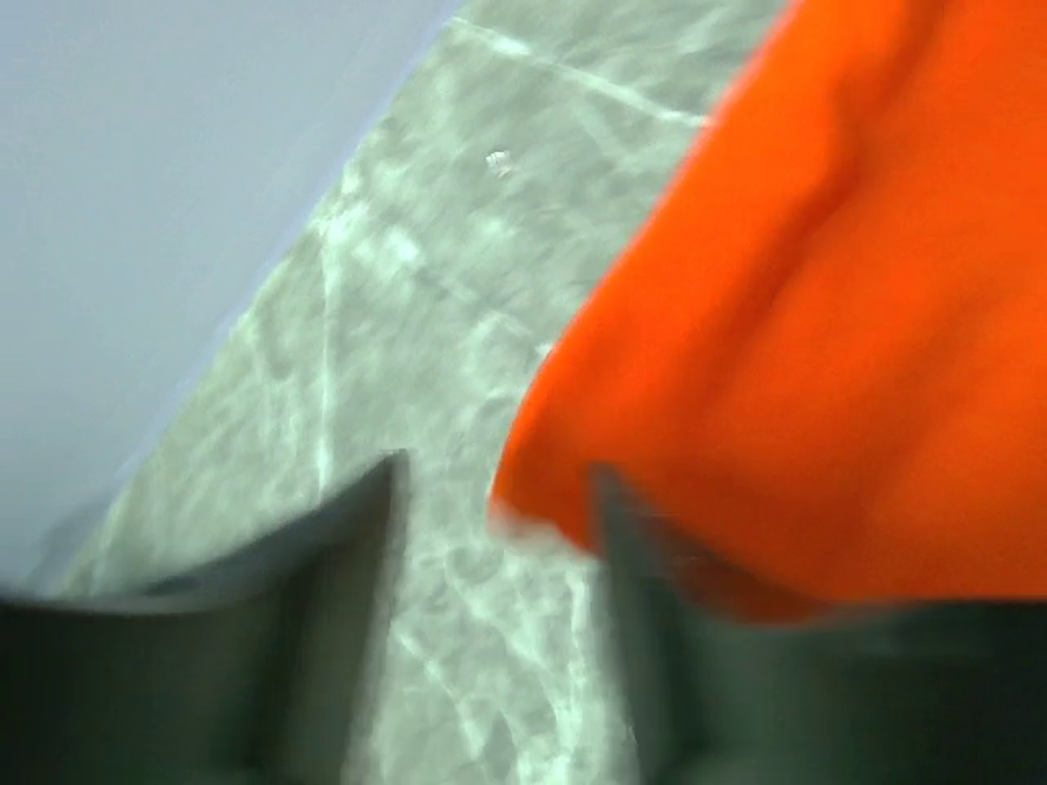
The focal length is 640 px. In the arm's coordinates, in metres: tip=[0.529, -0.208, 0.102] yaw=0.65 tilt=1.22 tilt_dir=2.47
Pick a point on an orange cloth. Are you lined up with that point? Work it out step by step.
Orange cloth: pixel (805, 363)
Going straight down, the gripper lands at: (569, 489)
Offset right in the image ≈ 0.063 m
Offset up in the image ≈ 0.028 m
Image right, in the arm's axes = (cos(yaw), sin(yaw)) = (cos(0.65), sin(0.65)) = (0.796, 0.605)
Image up, in the arm's axes = (-sin(yaw), cos(yaw)) = (-0.605, 0.796)
Move = offset right * image right + offset up * image up = 0.063 * (0.796, 0.605) + 0.028 * (-0.605, 0.796) = (0.033, 0.060) m
Goal = tip + move = (0.529, -0.208) + (0.033, 0.060) = (0.562, -0.148) m
Length of the move = sqrt(0.033^2 + 0.060^2) = 0.068 m
Lined up (within 0.02 m)? 0.068 >= 0.02, so no
